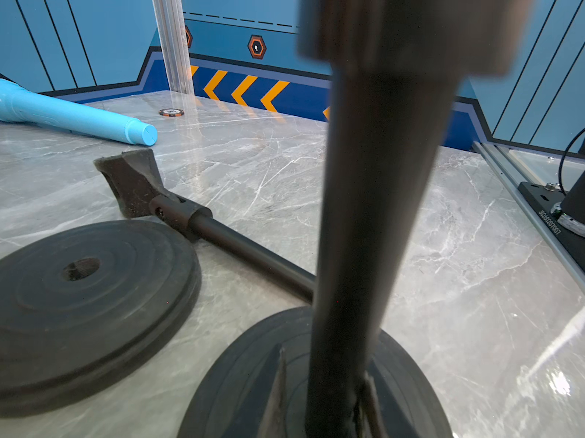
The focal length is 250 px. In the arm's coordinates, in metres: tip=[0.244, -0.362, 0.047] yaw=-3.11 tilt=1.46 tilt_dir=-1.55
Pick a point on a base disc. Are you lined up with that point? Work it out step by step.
Base disc: pixel (84, 302)
Spot straight below the gripper: (310, 406)
Error right in the image ≈ -0.116 m
Error up in the image ≈ 0.028 m
Image right, in the arm's axes = (cos(yaw), sin(yaw)) = (cos(-3.11), sin(-3.11)) = (-1.000, -0.032)
Image up, in the arm's axes = (-sin(yaw), cos(yaw)) = (0.032, -1.000)
Move = error right × image right + error up × image up = -0.116 × (-1.000, -0.032) + 0.028 × (0.032, -1.000) = (0.117, -0.024) m
Goal = tip + move = (0.244, -0.362) + (0.117, -0.024) = (0.361, -0.386) m
Length of the move = √(0.117² + (-0.024)²) = 0.119 m
Lined up (within 0.02 m)? 0.119 ≥ 0.02, so no
